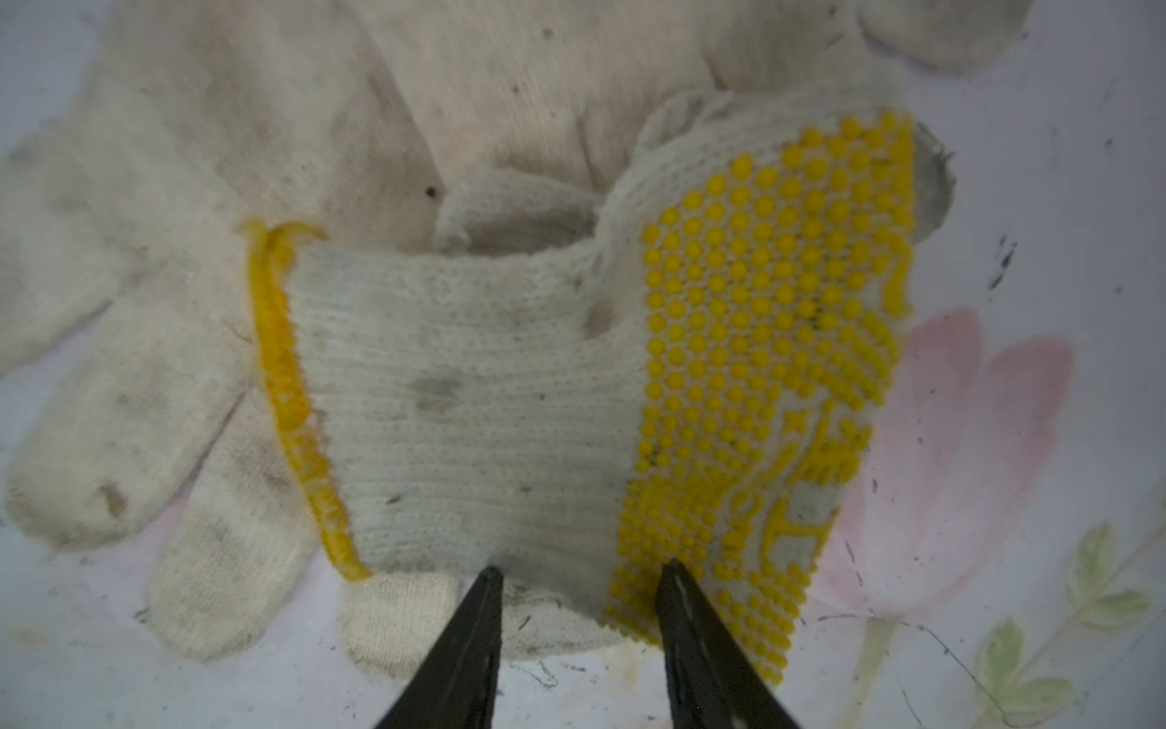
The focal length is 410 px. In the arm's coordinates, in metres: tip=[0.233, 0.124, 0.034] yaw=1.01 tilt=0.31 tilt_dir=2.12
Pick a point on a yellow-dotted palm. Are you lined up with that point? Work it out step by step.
Yellow-dotted palm: at (706, 381)
Where the gripper would land: (580, 589)
Error right in the image ~ 0.019 m
Error up in the image ~ 0.050 m
Image right, in the arm's axes = (cos(yaw), sin(yaw)) = (cos(1.01), sin(1.01)) = (0.532, 0.847)
Image up, in the arm's axes = (-sin(yaw), cos(yaw)) = (-0.847, 0.532)
Move = error right * image right + error up * image up = 0.019 * (0.532, 0.847) + 0.050 * (-0.847, 0.532) = (-0.032, 0.043) m
Target = tip + move = (0.233, 0.124) + (-0.032, 0.043) = (0.201, 0.167) m
Length of the move = sqrt((-0.032)**2 + 0.043**2) = 0.054 m
Lined up (within 0.02 m)? 0.054 >= 0.02, so no
